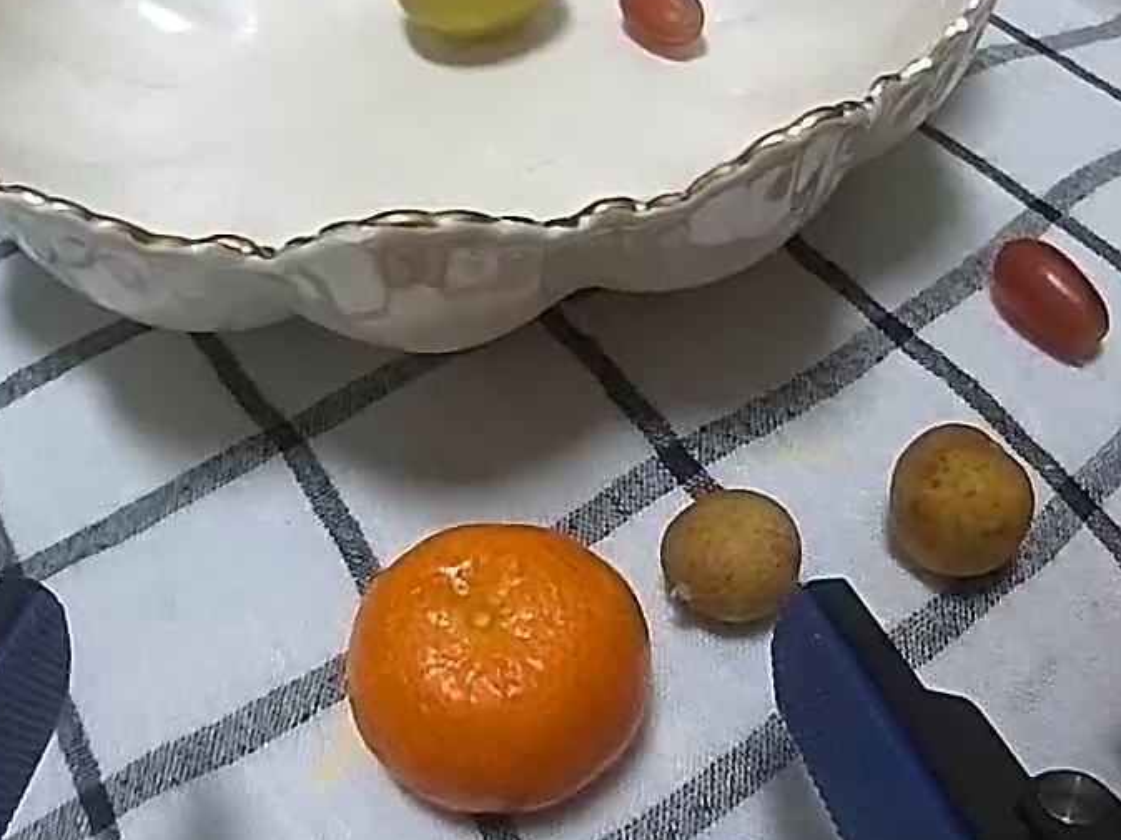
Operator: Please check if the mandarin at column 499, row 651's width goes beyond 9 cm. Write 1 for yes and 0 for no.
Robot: 0
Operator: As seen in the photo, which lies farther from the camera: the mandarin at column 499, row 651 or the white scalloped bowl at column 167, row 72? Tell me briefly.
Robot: That would be the white scalloped bowl.
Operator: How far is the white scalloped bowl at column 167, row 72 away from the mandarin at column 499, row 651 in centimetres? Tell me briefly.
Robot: ~21.6 cm
